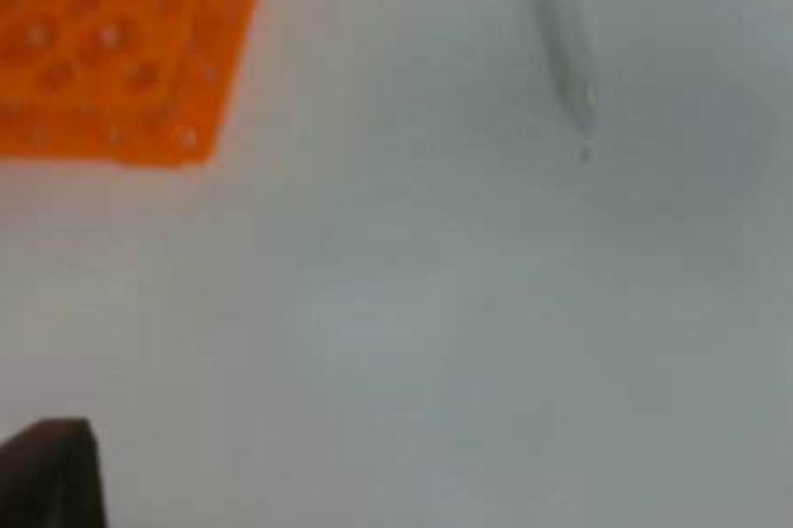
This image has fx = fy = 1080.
Gripper fixed: must the test tube move left to align with it? (Y/N) Answer: Y
Measured against the rack @ (72, 17), does the test tube sit left or right in the frame? Answer: right
